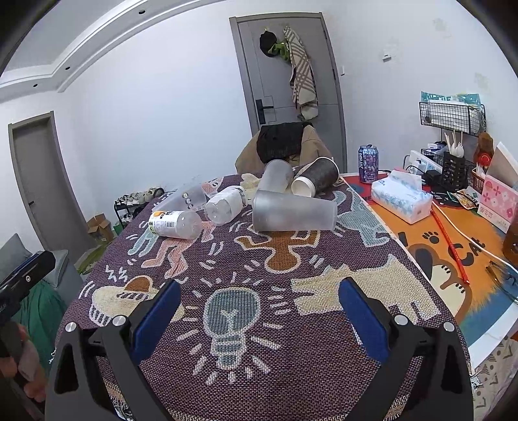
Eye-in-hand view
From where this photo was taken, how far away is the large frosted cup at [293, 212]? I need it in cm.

35.8 centimeters.

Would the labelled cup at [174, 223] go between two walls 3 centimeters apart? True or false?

False.

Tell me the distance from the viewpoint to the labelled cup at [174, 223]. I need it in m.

0.397 meters.

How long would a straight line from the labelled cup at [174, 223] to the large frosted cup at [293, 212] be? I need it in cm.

24.6 centimeters.

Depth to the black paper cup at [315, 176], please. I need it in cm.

47.8 centimeters.

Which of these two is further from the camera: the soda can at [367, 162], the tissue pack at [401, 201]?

The soda can.

